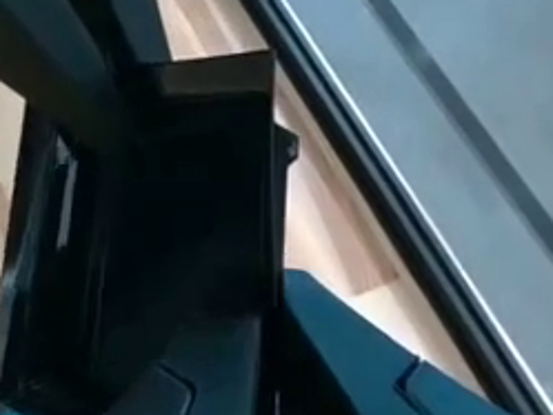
Looking at this photo, is the surface at (x=54, y=198) or the surface at (x=345, y=251) farther from where the picture was taken?
Answer: the surface at (x=345, y=251)
Check: the surface at (x=409, y=145) nearer than 0.8 m to camera?
Answer: no
closer one? the surface at (x=323, y=329) / the surface at (x=436, y=47)
Answer: the surface at (x=323, y=329)
Length of the straight line joining the surface at (x=436, y=47) and the surface at (x=409, y=145)?
Answer: approximately 0.40 m
What's the distance to the surface at (x=507, y=52) from the camera position?
Answer: approximately 2.16 m
how far away is the surface at (x=509, y=32) from the camera in this shot
Answer: approximately 2.21 m
Give the 3D distance separating the surface at (x=323, y=329) and the surface at (x=345, y=251).
Answer: approximately 0.40 m
